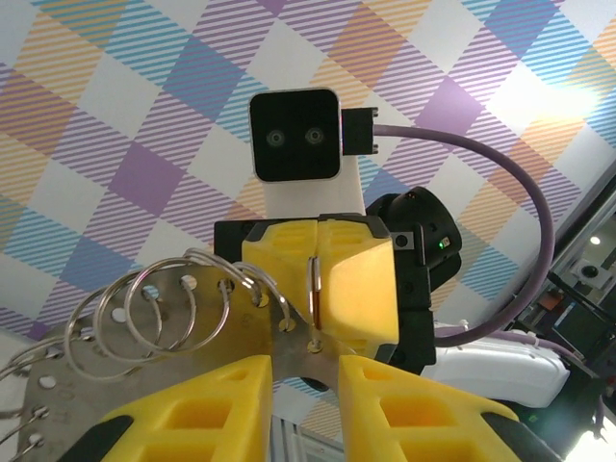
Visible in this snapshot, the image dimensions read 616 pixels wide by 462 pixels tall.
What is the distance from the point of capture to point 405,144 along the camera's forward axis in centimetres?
62.0

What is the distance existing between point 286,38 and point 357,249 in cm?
52.2

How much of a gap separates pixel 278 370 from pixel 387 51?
1.879ft

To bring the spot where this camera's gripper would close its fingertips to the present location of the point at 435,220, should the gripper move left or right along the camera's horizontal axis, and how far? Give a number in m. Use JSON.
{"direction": "right", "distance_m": 0.087}

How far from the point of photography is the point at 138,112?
21.80 inches

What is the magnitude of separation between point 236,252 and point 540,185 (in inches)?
26.97

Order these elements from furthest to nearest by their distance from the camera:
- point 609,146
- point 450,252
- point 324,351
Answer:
1. point 609,146
2. point 450,252
3. point 324,351

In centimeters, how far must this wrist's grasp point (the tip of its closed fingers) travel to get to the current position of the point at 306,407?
73.4

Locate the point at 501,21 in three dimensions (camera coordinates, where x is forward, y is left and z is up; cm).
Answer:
(57.5, -30.6, 32.4)

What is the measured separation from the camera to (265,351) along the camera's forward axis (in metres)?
0.108

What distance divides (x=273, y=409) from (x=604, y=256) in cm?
69.3

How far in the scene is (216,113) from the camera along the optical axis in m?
0.568

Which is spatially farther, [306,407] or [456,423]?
[306,407]

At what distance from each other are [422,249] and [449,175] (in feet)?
1.677

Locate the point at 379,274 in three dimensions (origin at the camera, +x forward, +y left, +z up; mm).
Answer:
(111, -23, -13)

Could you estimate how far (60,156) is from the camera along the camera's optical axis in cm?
55.8

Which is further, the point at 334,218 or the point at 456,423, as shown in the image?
the point at 334,218

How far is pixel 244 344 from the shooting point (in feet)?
0.352

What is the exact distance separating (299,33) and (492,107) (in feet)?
1.099

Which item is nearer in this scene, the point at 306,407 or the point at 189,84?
the point at 189,84

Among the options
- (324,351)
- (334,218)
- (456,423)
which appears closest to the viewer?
(456,423)

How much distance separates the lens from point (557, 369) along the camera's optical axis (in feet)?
1.168

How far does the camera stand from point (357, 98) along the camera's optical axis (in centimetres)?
58.5

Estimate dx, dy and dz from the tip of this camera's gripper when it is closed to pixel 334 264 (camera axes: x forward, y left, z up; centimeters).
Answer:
(0.7, -0.8, 2.7)

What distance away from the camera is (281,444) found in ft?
2.275

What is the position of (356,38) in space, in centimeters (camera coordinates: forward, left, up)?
(55.7, -8.0, 28.8)

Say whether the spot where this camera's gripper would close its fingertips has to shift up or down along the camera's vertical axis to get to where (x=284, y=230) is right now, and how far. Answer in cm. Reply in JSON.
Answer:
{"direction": "up", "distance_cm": 3.6}
